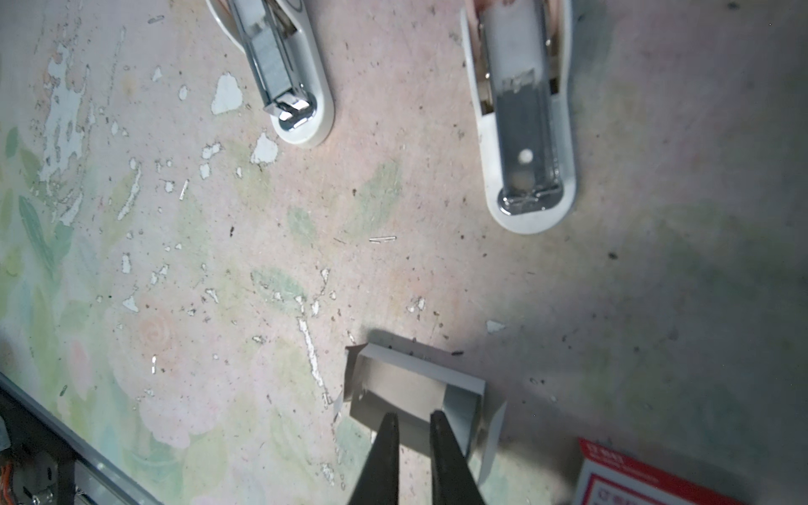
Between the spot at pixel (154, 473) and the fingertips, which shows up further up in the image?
the fingertips
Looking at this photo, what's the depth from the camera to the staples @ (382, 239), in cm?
12.0 cm
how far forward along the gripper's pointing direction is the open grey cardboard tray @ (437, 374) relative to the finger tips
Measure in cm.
2.0 cm
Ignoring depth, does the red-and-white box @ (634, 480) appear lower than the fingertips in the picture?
yes
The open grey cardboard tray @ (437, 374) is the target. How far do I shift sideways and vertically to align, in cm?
1.2 cm right / 0.1 cm up
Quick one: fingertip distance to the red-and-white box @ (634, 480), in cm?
7.0 cm
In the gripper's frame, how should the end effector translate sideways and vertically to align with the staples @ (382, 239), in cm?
1.0 cm left / 4.2 cm up
